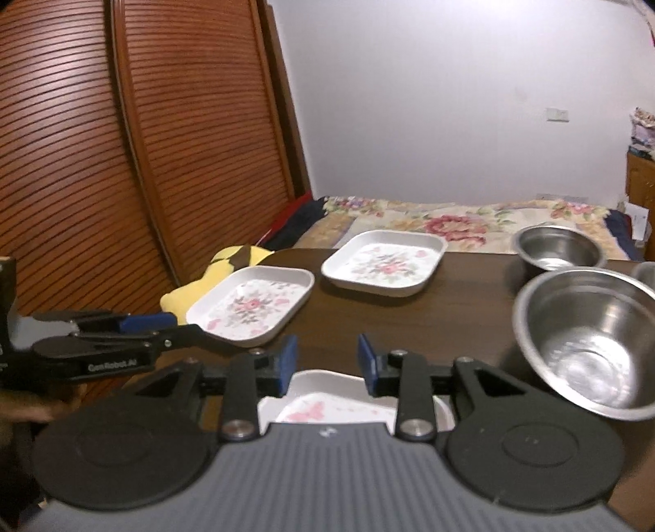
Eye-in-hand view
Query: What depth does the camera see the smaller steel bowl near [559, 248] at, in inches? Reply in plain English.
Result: Looking through the camera, the smaller steel bowl near [559, 248] is about 12.4 inches away.
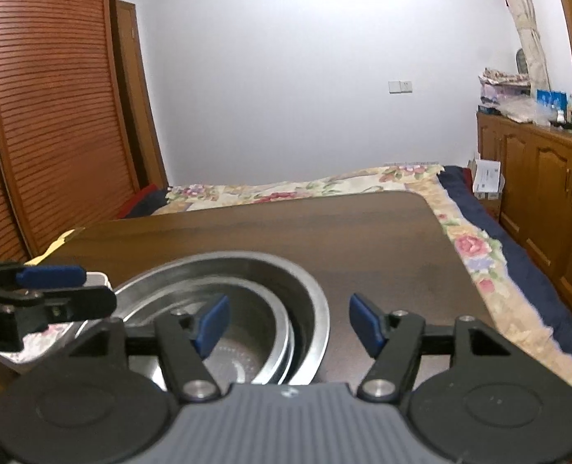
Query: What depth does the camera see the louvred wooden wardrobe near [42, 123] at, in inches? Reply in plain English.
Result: Looking through the camera, the louvred wooden wardrobe near [42, 123] is about 31.1 inches away.
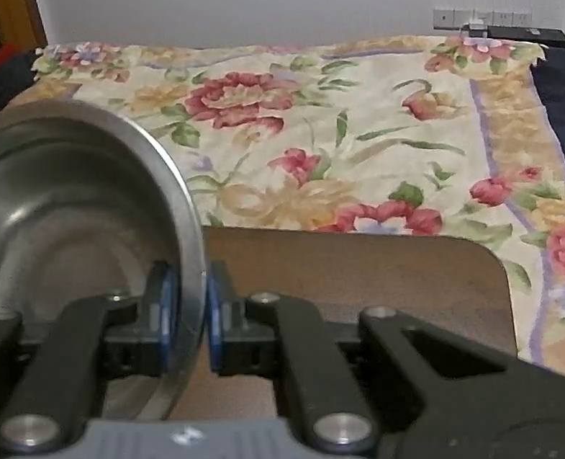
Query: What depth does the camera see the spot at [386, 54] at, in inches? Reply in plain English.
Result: Looking through the camera, the spot at [386, 54] is about 49.8 inches away.
